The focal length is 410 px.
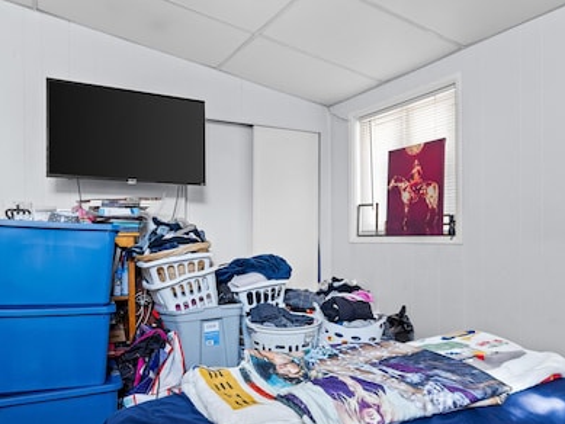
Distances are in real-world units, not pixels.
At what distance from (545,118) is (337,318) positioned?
143 cm

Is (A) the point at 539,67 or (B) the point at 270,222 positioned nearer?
(A) the point at 539,67

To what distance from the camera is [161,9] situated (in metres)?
2.42

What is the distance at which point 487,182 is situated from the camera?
2.46m

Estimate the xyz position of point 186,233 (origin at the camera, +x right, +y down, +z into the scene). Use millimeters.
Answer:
(-589, 132, 2429)

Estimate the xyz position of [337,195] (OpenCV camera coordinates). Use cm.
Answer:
(42, -12, 345)

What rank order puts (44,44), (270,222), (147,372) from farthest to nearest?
1. (270,222)
2. (44,44)
3. (147,372)

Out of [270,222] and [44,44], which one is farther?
[270,222]

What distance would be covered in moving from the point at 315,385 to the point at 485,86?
6.78 ft

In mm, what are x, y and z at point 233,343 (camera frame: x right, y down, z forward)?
(-291, 756, 2291)

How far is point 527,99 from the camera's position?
7.56 feet

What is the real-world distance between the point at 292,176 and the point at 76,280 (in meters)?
1.98

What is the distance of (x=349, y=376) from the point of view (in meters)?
1.22

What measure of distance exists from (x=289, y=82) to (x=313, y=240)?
1246 mm

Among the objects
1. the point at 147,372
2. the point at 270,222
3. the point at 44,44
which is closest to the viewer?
the point at 147,372

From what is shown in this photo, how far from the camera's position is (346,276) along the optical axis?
3310 mm

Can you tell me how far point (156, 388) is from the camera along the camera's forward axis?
199 cm

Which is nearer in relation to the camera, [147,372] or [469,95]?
[147,372]

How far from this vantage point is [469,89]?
2579 mm

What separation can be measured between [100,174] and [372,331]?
183cm

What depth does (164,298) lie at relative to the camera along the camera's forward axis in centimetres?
218

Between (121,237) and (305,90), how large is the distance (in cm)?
188

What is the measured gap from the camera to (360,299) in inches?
97.6
